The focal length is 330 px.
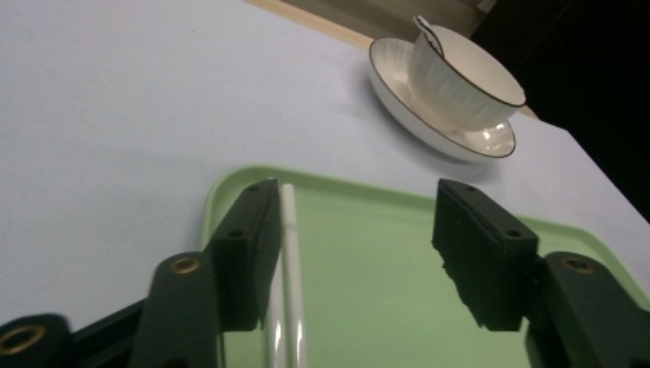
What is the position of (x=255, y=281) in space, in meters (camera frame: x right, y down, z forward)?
(-0.015, 0.021, 0.073)

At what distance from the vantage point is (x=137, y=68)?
21.9 cm

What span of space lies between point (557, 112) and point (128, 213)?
56.80 inches

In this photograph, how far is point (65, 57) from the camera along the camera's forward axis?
198 millimetres

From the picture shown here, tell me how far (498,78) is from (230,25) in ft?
0.878

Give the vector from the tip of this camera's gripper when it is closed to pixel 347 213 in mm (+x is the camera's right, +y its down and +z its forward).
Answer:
(4, 12, 99)

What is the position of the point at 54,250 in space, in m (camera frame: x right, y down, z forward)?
(-0.109, 0.027, 0.133)

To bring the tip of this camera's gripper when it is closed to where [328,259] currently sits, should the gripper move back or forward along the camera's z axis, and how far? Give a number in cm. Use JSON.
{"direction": "forward", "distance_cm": 7.2}

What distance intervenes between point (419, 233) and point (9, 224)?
0.216 meters

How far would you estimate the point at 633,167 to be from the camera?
0.974 m

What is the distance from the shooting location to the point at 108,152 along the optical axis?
0.562 feet

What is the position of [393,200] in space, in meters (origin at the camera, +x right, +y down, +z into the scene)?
(0.047, 0.011, 0.232)

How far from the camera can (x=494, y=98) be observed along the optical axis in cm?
26.8

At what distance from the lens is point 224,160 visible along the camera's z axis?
0.202 m

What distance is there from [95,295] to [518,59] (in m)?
1.564

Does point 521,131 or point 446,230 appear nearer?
point 446,230

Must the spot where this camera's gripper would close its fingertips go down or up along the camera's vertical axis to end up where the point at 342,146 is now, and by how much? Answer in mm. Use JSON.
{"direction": "up", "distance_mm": 37}

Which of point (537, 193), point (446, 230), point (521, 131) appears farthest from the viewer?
point (521, 131)

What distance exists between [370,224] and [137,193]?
13.4 cm

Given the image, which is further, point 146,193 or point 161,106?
point 161,106

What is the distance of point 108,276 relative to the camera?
135 mm

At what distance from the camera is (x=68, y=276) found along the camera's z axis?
130mm

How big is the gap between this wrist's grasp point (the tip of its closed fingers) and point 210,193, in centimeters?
8.5

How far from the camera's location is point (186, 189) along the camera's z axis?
17.6 cm

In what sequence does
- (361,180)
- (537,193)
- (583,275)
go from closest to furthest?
1. (583,275)
2. (361,180)
3. (537,193)

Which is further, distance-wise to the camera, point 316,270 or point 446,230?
point 316,270
